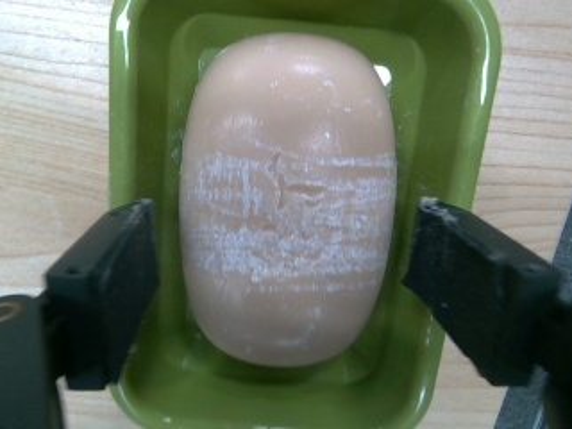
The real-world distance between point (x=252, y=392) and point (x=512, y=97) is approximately 0.127 m.
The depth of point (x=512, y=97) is 0.132 m.
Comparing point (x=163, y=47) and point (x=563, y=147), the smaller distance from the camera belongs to point (x=163, y=47).
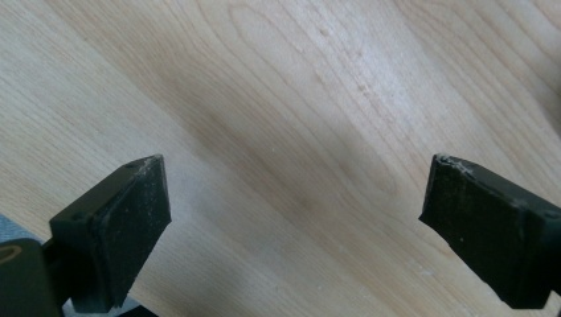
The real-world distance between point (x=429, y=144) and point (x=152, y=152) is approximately 0.119 m.
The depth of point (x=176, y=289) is 0.138 m.
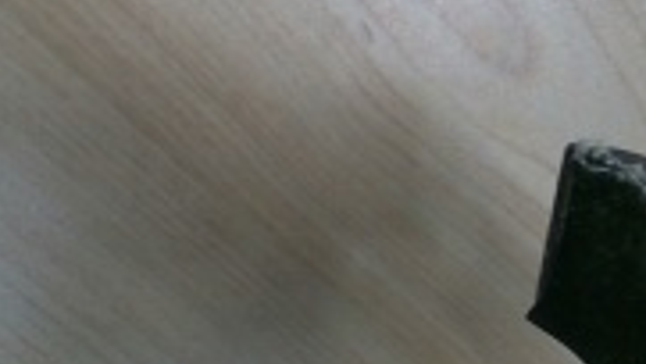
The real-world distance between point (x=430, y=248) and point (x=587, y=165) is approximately 0.039 m.
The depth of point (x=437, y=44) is 0.114 m.
